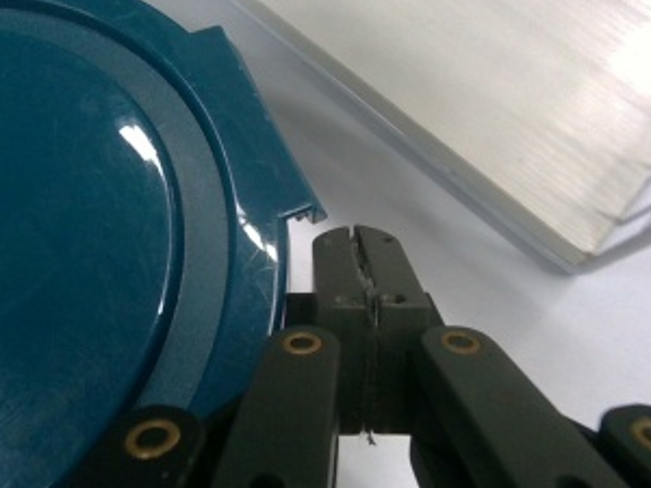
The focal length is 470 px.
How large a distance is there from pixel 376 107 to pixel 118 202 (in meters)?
0.108

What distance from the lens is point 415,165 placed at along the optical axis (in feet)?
0.572

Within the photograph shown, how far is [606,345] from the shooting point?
0.516ft

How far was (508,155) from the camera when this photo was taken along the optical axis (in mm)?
161

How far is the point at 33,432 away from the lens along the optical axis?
7.9 cm

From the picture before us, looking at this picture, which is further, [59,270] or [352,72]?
[352,72]

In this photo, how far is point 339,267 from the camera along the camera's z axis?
0.095 m

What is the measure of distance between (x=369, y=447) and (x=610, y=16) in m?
0.182

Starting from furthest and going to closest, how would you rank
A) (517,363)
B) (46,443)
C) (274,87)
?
(274,87)
(517,363)
(46,443)

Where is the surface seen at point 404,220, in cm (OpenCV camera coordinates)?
(2.8, -0.8, 16.8)

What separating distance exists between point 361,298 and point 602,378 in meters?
0.114

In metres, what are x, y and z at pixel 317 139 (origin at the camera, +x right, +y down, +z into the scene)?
(-0.003, -0.039, 0.176)

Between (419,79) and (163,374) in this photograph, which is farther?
(419,79)

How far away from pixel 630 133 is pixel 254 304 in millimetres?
153

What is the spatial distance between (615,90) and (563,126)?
0.027 metres

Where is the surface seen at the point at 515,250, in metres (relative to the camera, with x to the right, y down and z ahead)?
(0.066, 0.002, 0.166)

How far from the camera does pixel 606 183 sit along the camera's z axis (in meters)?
0.160

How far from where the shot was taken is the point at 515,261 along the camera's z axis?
0.541 feet

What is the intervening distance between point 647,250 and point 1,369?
19.3 cm

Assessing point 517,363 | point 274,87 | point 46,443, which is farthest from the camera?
point 274,87

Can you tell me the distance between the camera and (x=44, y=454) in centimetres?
7.8

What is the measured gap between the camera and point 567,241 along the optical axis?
15.2cm

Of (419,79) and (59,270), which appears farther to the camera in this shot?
(419,79)
